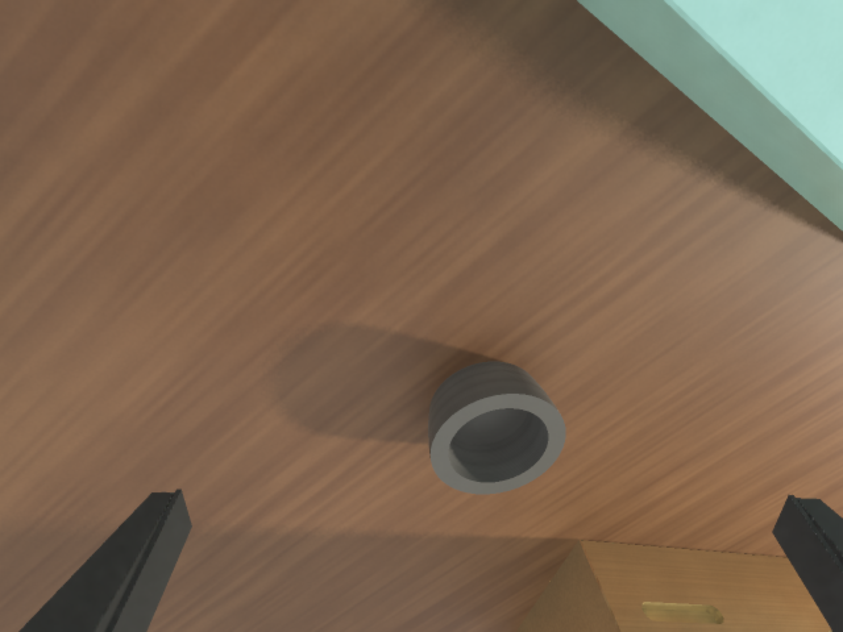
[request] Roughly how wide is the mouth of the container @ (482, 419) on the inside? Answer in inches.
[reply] 1.0
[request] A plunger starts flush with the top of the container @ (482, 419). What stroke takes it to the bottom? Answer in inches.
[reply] 0.5
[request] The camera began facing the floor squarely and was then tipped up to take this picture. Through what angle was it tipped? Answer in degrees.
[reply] 34
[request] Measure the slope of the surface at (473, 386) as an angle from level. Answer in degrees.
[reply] 83
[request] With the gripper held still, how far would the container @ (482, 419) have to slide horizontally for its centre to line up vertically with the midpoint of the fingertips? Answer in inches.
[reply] 0.9
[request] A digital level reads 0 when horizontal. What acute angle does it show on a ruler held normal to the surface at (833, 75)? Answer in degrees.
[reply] 90
